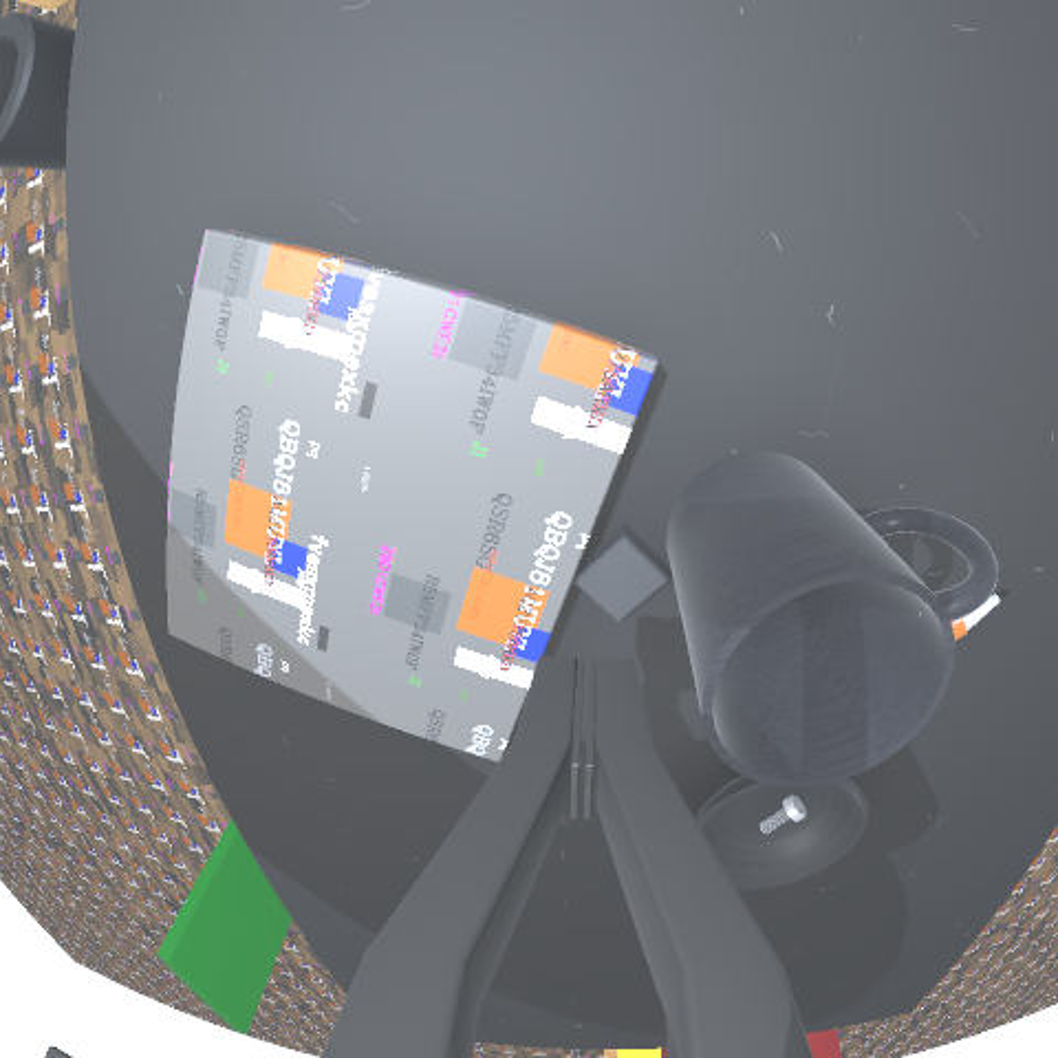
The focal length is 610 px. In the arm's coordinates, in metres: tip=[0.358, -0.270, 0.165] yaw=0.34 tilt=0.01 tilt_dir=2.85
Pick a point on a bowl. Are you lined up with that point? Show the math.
Bowl: pixel (787, 843)
Going straight down, the gripper lands at: (593, 521)
Gap right in the image ≈ 0.125 m
Gap up in the image ≈ -0.207 m
Image right, in the arm's axes = (cos(yaw), sin(yaw)) = (cos(0.34), sin(0.34)) = (0.943, 0.333)
Image up, in the arm's axes = (-sin(yaw), cos(yaw)) = (-0.333, 0.943)
Move = gap right * image right + gap up * image up = 0.125 * (0.943, 0.333) + (-0.207) * (-0.333, 0.943) = (0.187, -0.154) m
Goal = tip + move = (0.358, -0.270) + (0.187, -0.154) = (0.545, -0.424) m
Length of the move = sqrt(0.187^2 + (-0.154)^2) = 0.242 m
Lined up (within 0.02 m)? 0.242 >= 0.02, so no
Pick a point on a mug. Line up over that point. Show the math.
Mug: pixel (823, 646)
Going straight down, the gripper lands at: (593, 521)
Gap right in the image ≈ 0.090 m
Gap up in the image ≈ -0.039 m
Image right, in the arm's axes = (cos(yaw), sin(yaw)) = (cos(0.34), sin(0.34)) = (0.943, 0.333)
Image up, in the arm's axes = (-sin(yaw), cos(yaw)) = (-0.333, 0.943)
Move = gap right * image right + gap up * image up = 0.090 * (0.943, 0.333) + (-0.039) * (-0.333, 0.943) = (0.098, -0.007) m
Goal = tip + move = (0.358, -0.270) + (0.098, -0.007) = (0.456, -0.277) m
Length of the move = sqrt(0.098^2 + (-0.007)^2) = 0.098 m
Lined up before moving (within 0.02 m)? 0.098 >= 0.02, so no
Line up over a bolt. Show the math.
Bolt: pixel (787, 812)
Going straight down, the gripper lands at: (593, 521)
Gap right in the image ≈ 0.113 m
Gap up in the image ≈ -0.168 m
Image right, in the arm's axes = (cos(yaw), sin(yaw)) = (cos(0.34), sin(0.34)) = (0.943, 0.333)
Image up, in the arm's axes = (-sin(yaw), cos(yaw)) = (-0.333, 0.943)
Move = gap right * image right + gap up * image up = 0.113 * (0.943, 0.333) + (-0.168) * (-0.333, 0.943) = (0.163, -0.121) m
Goal = tip + move = (0.358, -0.270) + (0.163, -0.121) = (0.521, -0.391) m
Length of the move = sqrt(0.163^2 + (-0.121)^2) = 0.203 m
Lined up before moving (within 0.02 m)? 0.203 >= 0.02, so no
